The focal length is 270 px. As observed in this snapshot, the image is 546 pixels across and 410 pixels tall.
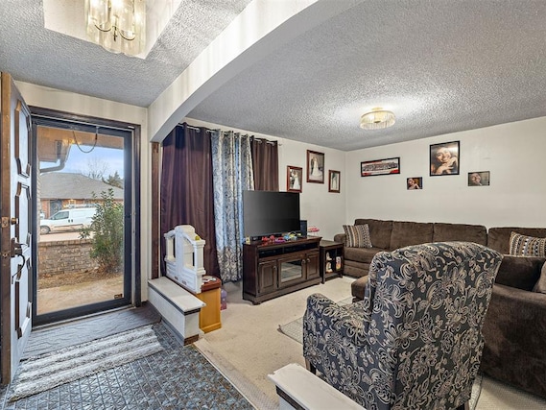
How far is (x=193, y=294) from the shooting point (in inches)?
106

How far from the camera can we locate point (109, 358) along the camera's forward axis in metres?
2.20

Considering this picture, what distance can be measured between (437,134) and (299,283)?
11.1ft

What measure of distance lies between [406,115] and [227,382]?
11.8 ft

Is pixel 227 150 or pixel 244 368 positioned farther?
pixel 227 150

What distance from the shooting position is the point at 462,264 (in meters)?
1.16

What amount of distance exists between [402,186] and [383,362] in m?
4.50

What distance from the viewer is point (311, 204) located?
532 cm

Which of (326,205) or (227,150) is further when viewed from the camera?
(326,205)

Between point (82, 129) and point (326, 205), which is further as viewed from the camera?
point (326, 205)

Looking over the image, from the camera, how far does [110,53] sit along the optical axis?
6.96 ft

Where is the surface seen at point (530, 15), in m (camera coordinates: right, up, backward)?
(1.58, 1.16, -1.64)

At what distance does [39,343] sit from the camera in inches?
96.0

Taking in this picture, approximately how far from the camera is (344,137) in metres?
4.83

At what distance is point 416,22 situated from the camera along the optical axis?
1721mm

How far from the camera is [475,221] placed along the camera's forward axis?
424 cm

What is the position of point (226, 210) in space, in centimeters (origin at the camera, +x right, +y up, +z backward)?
(-67, -8, -401)

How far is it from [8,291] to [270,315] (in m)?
2.22

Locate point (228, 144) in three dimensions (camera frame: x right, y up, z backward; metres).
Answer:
(-0.64, 0.89, -4.05)

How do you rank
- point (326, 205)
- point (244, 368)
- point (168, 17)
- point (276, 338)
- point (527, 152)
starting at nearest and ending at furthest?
1. point (168, 17)
2. point (244, 368)
3. point (276, 338)
4. point (527, 152)
5. point (326, 205)

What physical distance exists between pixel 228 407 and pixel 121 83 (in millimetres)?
2820

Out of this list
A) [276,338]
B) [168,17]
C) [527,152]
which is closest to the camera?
[168,17]

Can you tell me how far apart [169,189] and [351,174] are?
3.91 m
